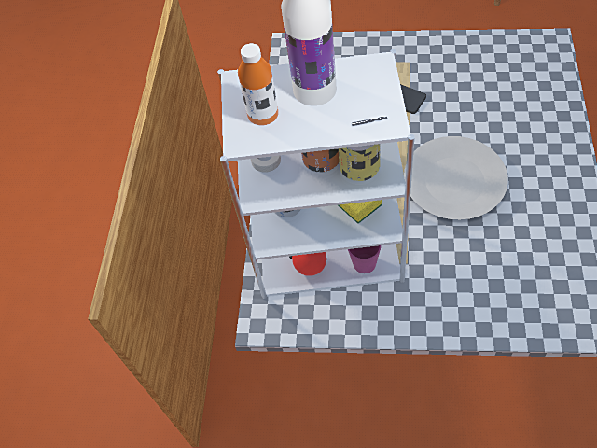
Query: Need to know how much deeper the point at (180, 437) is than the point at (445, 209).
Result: 60 cm.
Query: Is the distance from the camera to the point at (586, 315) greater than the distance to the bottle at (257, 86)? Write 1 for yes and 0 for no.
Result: 1
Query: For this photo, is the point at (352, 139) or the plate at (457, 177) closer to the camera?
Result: The point at (352, 139).
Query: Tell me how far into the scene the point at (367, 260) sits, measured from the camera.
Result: 153 cm.
